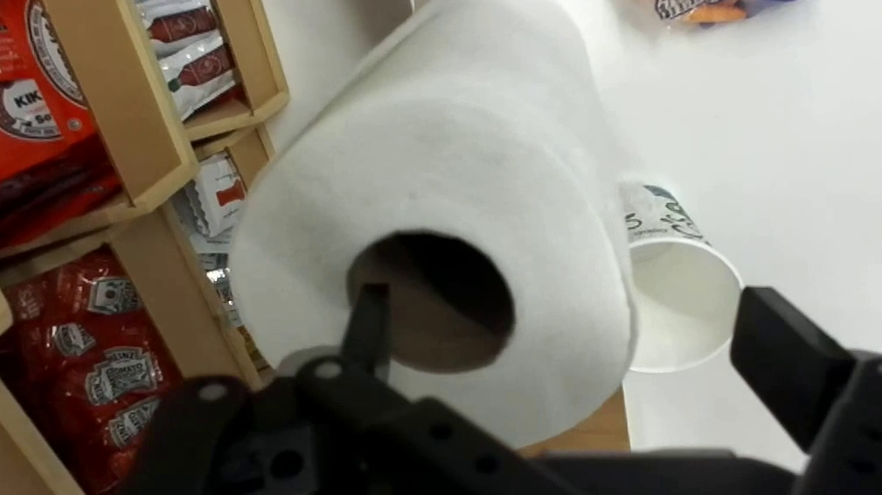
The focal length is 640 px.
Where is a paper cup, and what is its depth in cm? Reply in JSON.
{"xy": [684, 277], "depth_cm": 39.6}
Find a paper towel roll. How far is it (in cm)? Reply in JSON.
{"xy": [452, 157], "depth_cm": 14.3}
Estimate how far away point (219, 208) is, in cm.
39.4
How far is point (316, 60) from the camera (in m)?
0.424
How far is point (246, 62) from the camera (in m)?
0.398
